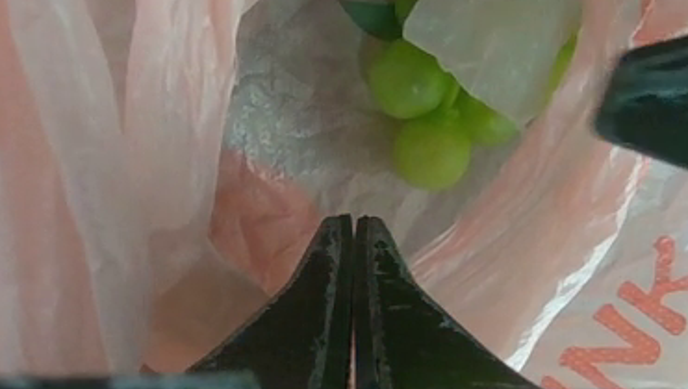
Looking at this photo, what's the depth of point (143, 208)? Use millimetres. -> The depth is 151 mm.
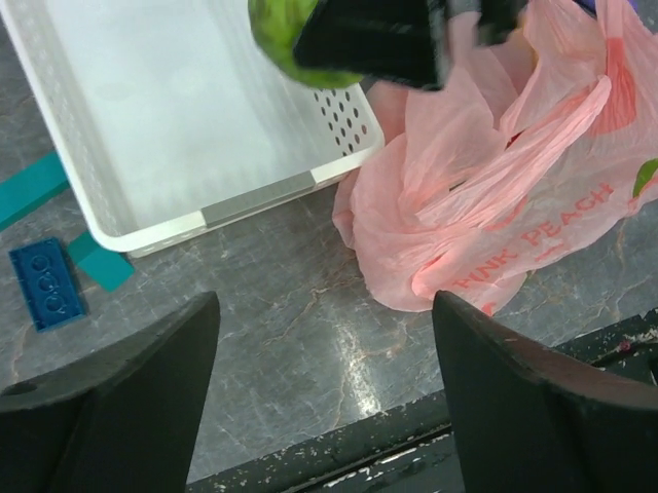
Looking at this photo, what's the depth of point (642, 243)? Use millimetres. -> The depth is 468 mm.
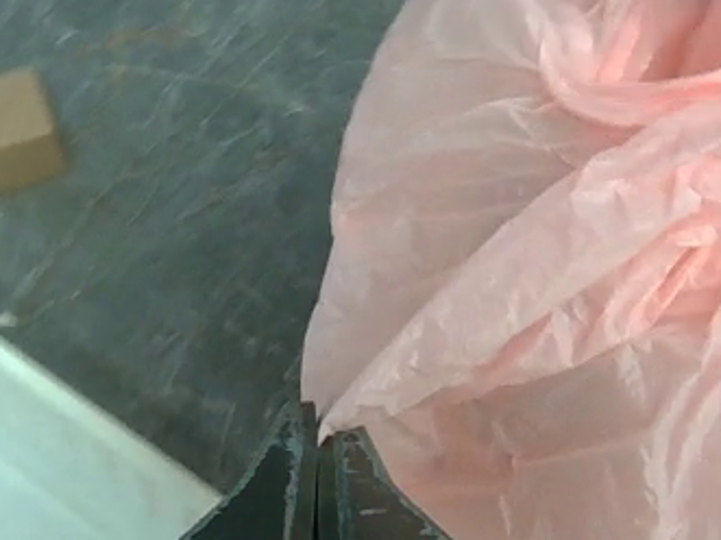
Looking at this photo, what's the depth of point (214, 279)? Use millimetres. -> The depth is 354 mm.
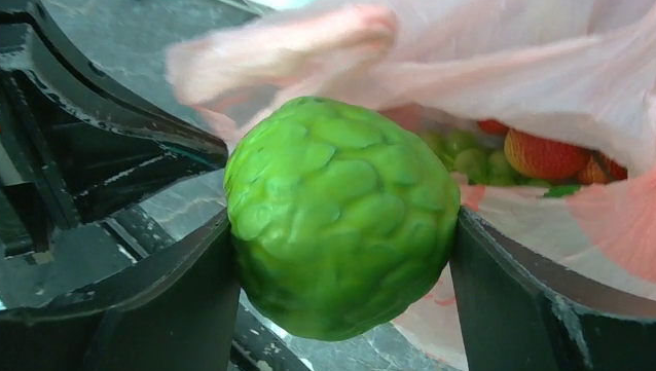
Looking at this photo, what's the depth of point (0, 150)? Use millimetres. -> The depth is 158 mm.
